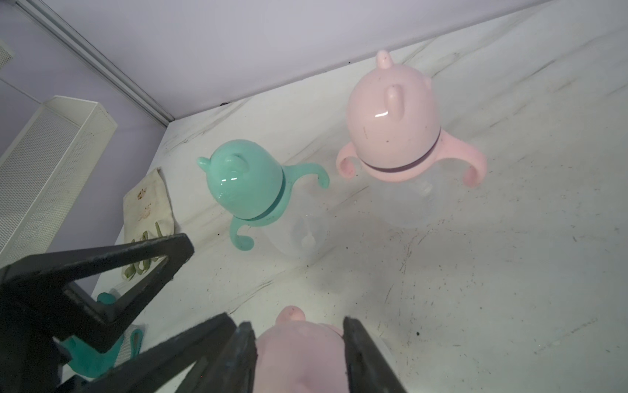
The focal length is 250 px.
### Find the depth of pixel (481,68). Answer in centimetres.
36 cm.

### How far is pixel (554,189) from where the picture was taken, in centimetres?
27 cm.

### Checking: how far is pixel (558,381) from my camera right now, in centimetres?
22 cm.

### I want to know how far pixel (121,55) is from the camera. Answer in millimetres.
564 mm.

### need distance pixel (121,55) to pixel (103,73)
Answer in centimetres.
7 cm.

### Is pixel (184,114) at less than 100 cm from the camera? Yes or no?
Yes.

